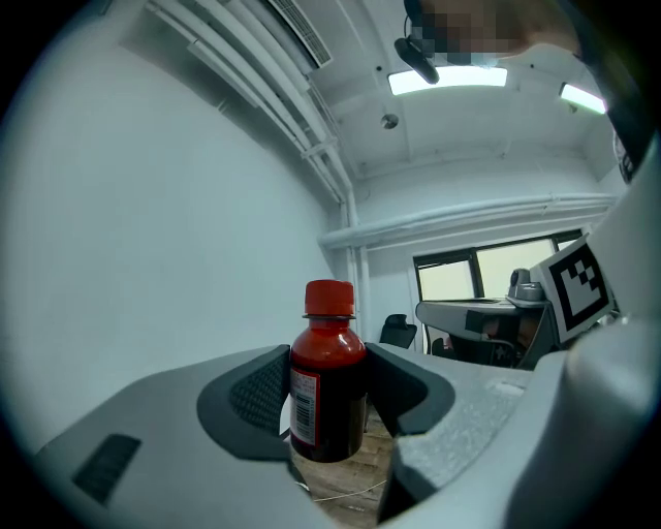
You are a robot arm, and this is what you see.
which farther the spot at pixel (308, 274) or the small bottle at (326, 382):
spot at pixel (308, 274)
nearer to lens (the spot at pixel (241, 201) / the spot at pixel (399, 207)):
spot at pixel (241, 201)
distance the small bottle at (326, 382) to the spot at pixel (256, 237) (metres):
1.19
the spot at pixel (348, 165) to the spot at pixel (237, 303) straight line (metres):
2.26
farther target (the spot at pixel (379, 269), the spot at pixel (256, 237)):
spot at pixel (379, 269)
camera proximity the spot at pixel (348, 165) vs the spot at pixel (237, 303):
spot at pixel (237, 303)
